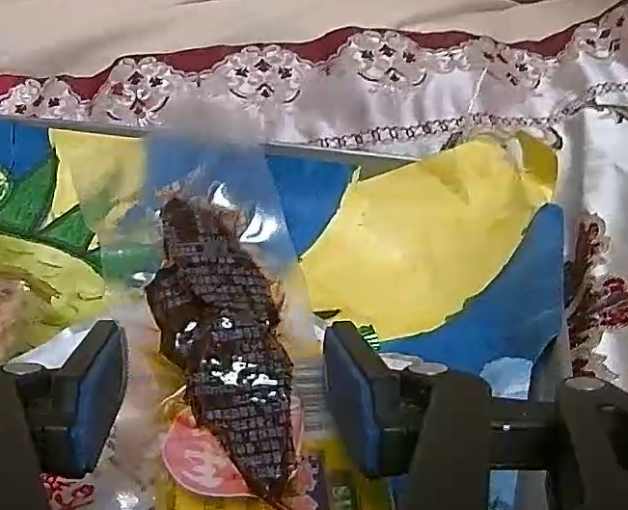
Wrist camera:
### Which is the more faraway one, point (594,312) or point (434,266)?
point (434,266)

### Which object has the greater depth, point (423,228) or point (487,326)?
point (423,228)

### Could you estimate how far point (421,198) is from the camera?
about 11.2 in

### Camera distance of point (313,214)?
about 11.6 in

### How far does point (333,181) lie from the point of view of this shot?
about 11.8 in

